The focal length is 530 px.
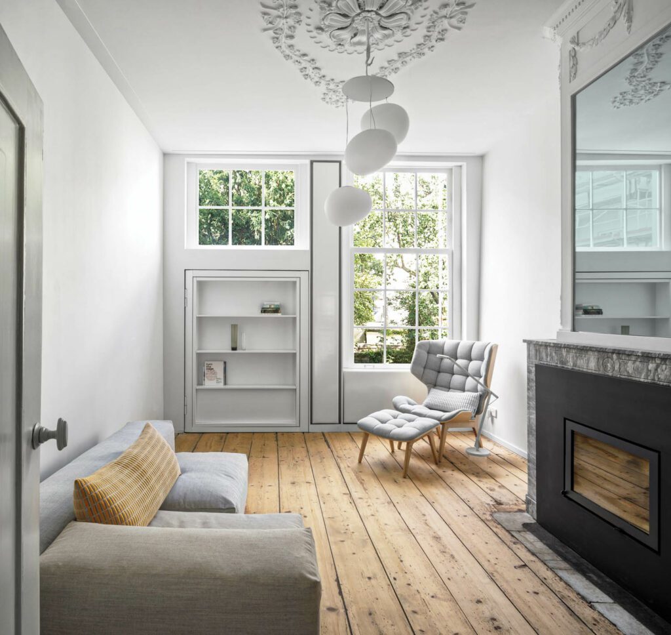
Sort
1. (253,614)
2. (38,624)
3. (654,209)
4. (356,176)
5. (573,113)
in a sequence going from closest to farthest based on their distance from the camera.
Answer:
(38,624)
(253,614)
(654,209)
(573,113)
(356,176)

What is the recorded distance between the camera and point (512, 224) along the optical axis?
4645mm

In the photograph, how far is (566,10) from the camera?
8.95ft

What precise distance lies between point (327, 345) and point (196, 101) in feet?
8.38

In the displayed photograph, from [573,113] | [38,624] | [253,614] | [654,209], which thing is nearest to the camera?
[38,624]

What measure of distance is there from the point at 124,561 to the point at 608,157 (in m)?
2.53

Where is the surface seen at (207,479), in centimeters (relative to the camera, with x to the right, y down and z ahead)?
(-63, 80, 260)

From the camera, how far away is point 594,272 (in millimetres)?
2562

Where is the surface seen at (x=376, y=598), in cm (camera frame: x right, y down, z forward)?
(17, 119, 222)

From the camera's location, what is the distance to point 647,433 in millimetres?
2152

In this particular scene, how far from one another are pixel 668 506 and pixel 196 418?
4302mm

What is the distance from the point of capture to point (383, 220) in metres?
5.57

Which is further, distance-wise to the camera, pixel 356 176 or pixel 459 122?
pixel 356 176

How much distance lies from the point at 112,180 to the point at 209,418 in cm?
271

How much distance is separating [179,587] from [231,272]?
410 centimetres

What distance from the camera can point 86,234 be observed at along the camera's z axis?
9.94 feet

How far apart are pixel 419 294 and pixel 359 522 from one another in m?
2.98

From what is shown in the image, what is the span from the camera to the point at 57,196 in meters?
2.61

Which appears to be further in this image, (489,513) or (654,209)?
(489,513)

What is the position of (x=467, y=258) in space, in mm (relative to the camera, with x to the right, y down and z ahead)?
(1360, -611, 5418)

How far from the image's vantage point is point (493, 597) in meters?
2.22

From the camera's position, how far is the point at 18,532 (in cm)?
106

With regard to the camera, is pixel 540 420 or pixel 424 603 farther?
pixel 540 420
